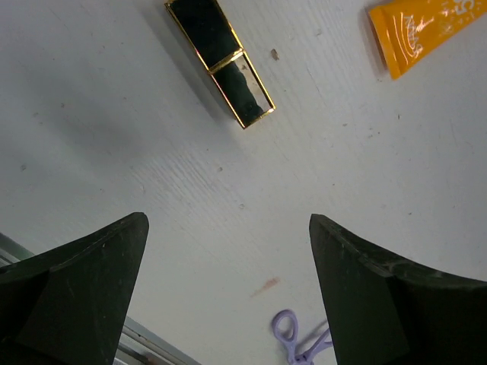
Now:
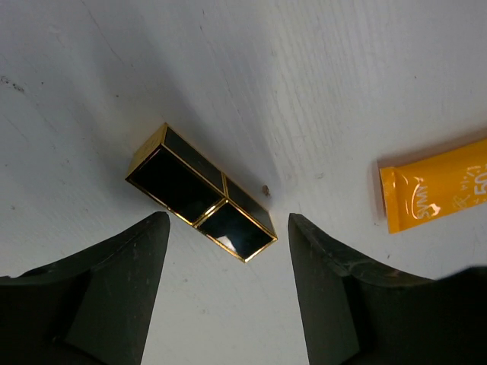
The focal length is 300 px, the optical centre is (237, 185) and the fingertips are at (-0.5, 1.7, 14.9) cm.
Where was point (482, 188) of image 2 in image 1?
[462, 6]
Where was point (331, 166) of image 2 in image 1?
[325, 20]
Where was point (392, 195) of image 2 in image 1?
[385, 37]
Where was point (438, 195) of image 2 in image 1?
[425, 22]
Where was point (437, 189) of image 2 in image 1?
[423, 16]
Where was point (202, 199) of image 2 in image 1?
[221, 43]
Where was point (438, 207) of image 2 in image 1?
[429, 37]
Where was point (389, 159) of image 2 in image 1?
[374, 4]
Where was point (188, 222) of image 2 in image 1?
[206, 67]
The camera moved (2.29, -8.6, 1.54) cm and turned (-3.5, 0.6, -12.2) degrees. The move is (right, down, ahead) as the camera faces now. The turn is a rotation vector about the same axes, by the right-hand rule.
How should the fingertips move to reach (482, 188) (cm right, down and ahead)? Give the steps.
In image 1: (462, 6)
Lens distortion: small
With the camera's turn undone = (462, 6) rotated by (3.5, -0.6, 12.2) degrees = (500, 36)
Shift in y = 36 - 188 = -152 px
Pixels from centre = 36 - 185 = -149 px
Depth = (focal length · move down - pixels from centre · move ahead) / shift = (300 · (-8.6) - (-149) · 1.54) / (-152) = (-2580 - (-229.46)) / (-152) = -2350.54 / (-152) = 15.5 cm
Right of the camera ≈ 12.9 cm
Down from the camera ≈ 0.1 cm
From the fingertips = (right, down, depth) - fingertips = (12.9, 0.1, 15.5) - (-0.5, 1.7, 14.9) = (13.4, -1.6, 0.6) cm
If I closed now, would that point be between the fingertips? no
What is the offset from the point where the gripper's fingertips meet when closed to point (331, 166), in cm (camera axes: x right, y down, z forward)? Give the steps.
In image 1: (325, 20)
Lens distortion: small
With the camera's turn undone = (325, 20) rotated by (3.5, -0.6, 12.2) degrees = (360, 19)
Shift in y = 19 - 166 = -147 px
Pixels from centre = 19 - 185 = -166 px
Depth = (focal length · move down - pixels from centre · move ahead) / shift = (300 · (-8.6) - (-166) · 1.54) / (-147) = (-2580 - (-255.64)) / (-147) = -2324.36 / (-147) = 15.8 cm
Right of the camera = (x - centre x) · depth / focal length = (331 - 237) · 15.8 / 300 = 5.0 cm
Down from the camera = (y - centre y) · depth / focal length = (166 - 185) · 15.8 / 300 = -1.0 cm
From the fingertips = (right, down, depth) - fingertips = (5.0, -1.0, 15.8) - (-0.5, 1.7, 14.9) = (5.5, -2.7, 0.9) cm
If I closed now, would that point be between the fingertips? no
